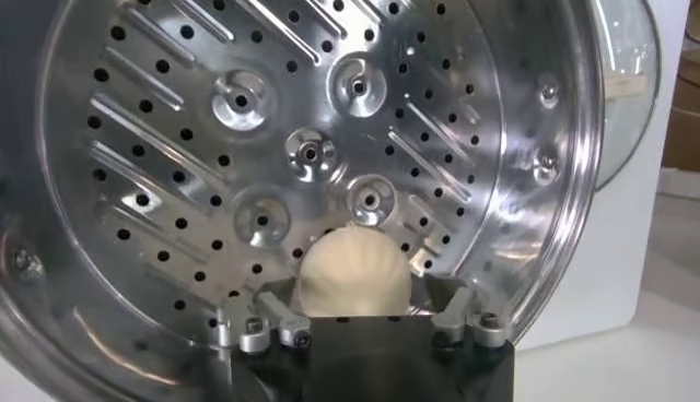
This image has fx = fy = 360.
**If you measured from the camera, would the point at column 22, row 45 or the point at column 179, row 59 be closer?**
Looks like the point at column 22, row 45.

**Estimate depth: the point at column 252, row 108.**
Roughly 21.3 centimetres from the viewpoint.

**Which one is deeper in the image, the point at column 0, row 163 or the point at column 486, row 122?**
The point at column 486, row 122 is farther.

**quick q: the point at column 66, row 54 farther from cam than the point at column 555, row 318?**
no

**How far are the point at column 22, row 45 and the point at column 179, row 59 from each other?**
Looks like 6.5 centimetres.

